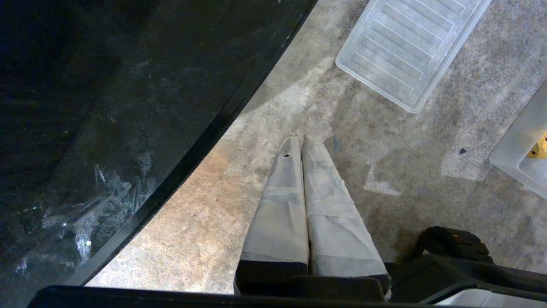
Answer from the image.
Input: Would you say point (356, 121) lies more than 71 cm from where the camera is? Write 1 for yes and 0 for no.
Output: 0
Input: Would you say point (306, 120) lies more than 32 cm from where the camera is? Write 1 for yes and 0 for no.
Output: 1
Input: Would you say point (483, 177) lies more than 41 cm from where the camera is? Write 1 for yes and 0 for no.
Output: 1
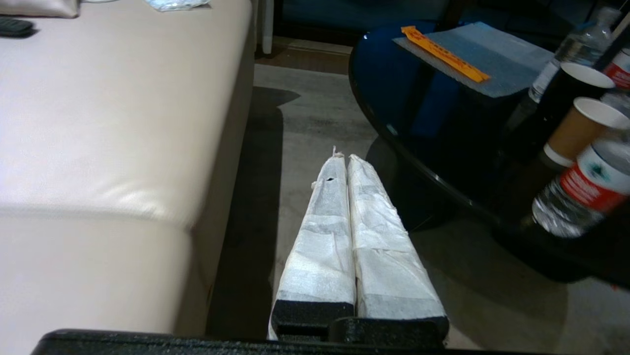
Input: Would you say point (456, 269) lies more than 50 cm from where the camera is? Write 1 for yes and 0 for no.
Output: 1
Input: Would you say point (409, 118) lies more than 100 cm from where the camera is? Write 1 for yes and 0 for no.
Output: 0
Input: Would you say point (335, 61) lies more than 390 cm from where the camera is? Write 1 for yes and 0 for no.
Output: 0
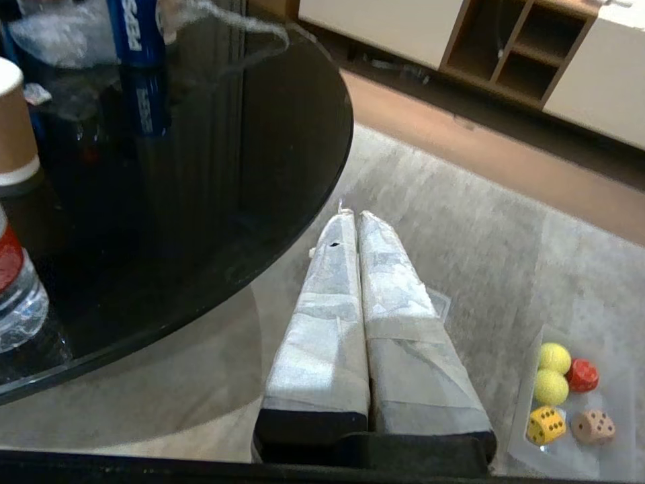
Input: Would you say point (70, 96) lies more than 100 cm from where the camera is? Write 1 for yes and 0 for no.
Output: 0
Input: Would you say point (216, 339) lies more than 100 cm from where the camera is? Write 1 for yes and 0 for no.
Output: 0
Input: Would you say point (6, 345) lies more than 10 cm from where the camera is? Write 1 for yes and 0 for no.
Output: 1
